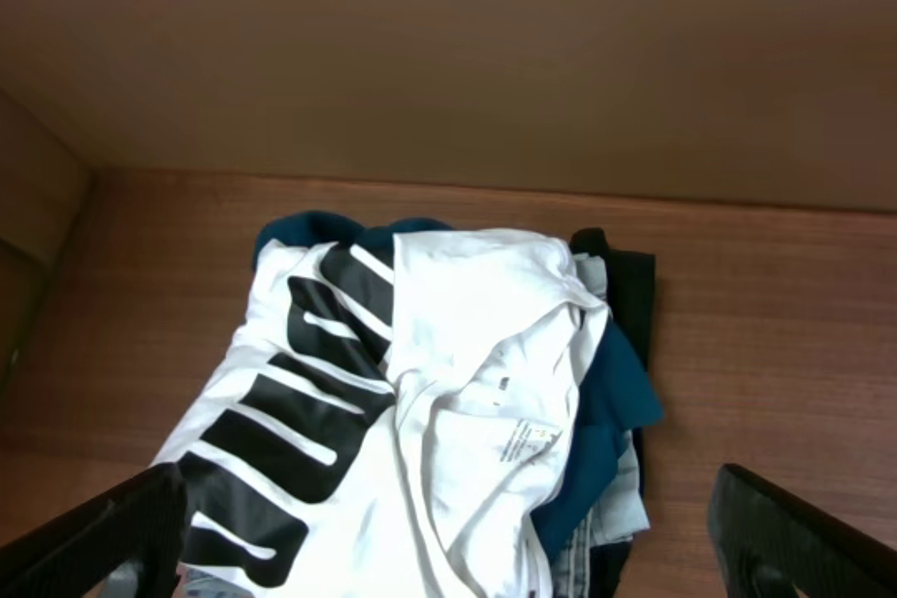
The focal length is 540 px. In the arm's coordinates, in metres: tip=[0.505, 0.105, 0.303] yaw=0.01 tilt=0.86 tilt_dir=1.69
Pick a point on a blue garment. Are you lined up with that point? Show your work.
Blue garment: pixel (622, 391)
Where the gripper would land, going straight down: (498, 516)
Offset right in the picture ≈ 0.076 m
Offset up in the picture ≈ 0.074 m
Picture right, in the arm's axes = (cos(yaw), sin(yaw)) = (cos(0.01), sin(0.01)) = (1.000, 0.010)
Picture up, in the arm's axes = (-sin(yaw), cos(yaw)) = (-0.010, 1.000)
Move = offset right * picture right + offset up * picture up = 0.076 * (1.000, 0.010) + 0.074 * (-0.010, 1.000) = (0.075, 0.075) m
Goal = tip + move = (0.505, 0.105) + (0.075, 0.075) = (0.580, 0.180) m
Distance to move = sqrt(0.075^2 + 0.075^2) = 0.106 m
Lined up (within 0.02 m)? 0.106 >= 0.02, so no
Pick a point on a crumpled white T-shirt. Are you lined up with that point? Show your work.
Crumpled white T-shirt: pixel (452, 334)
Where the gripper would land, going straight down: (498, 516)
Offset right in the picture ≈ -0.023 m
Offset up in the picture ≈ 0.096 m
Picture right, in the arm's axes = (cos(yaw), sin(yaw)) = (cos(0.01), sin(0.01)) = (1.000, 0.010)
Picture up, in the arm's axes = (-sin(yaw), cos(yaw)) = (-0.010, 1.000)
Move = offset right * picture right + offset up * picture up = -0.023 * (1.000, 0.010) + 0.096 * (-0.010, 1.000) = (-0.024, 0.096) m
Goal = tip + move = (0.505, 0.105) + (-0.024, 0.096) = (0.481, 0.201) m
Distance to move = sqrt((-0.024)^2 + 0.096^2) = 0.099 m
Lined up (within 0.02 m)? 0.099 >= 0.02, so no
